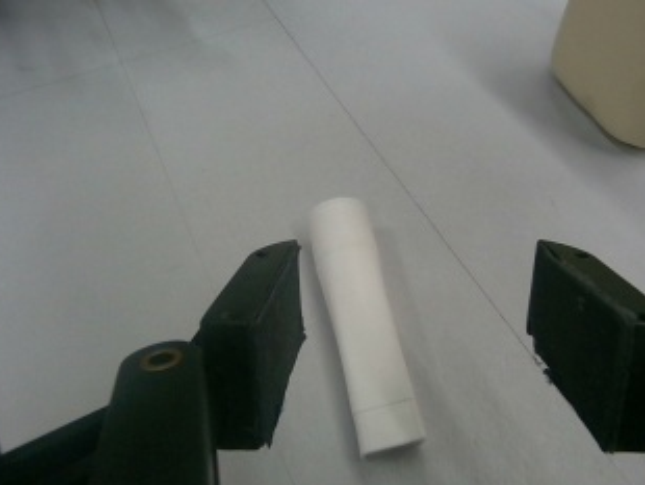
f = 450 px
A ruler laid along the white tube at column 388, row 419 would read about 3.4 inches.
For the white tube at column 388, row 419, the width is 0.7 inches.
